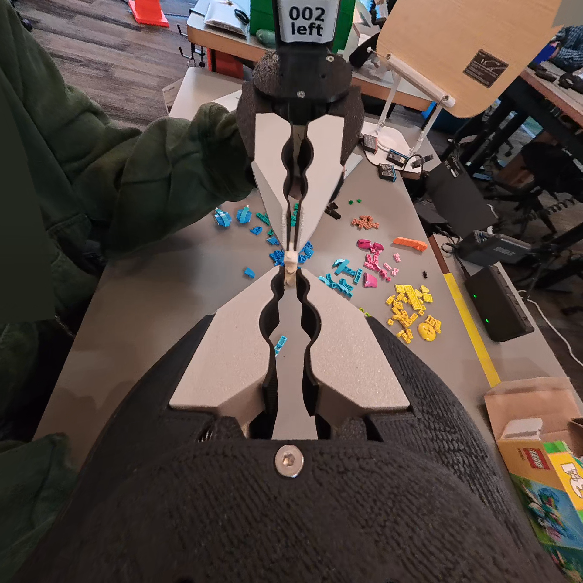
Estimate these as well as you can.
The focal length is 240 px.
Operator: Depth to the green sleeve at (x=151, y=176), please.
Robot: 9.9 inches
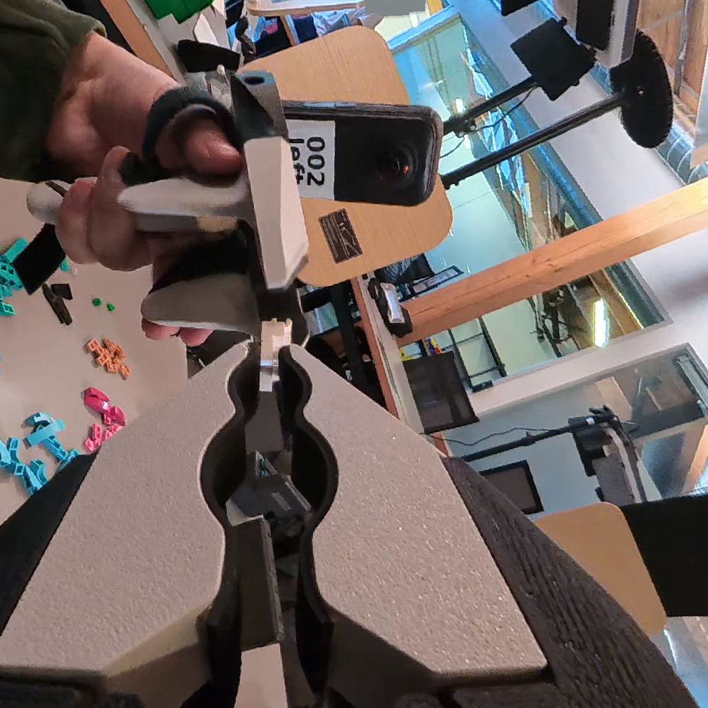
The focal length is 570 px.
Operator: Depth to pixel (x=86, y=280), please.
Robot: 22.0 inches
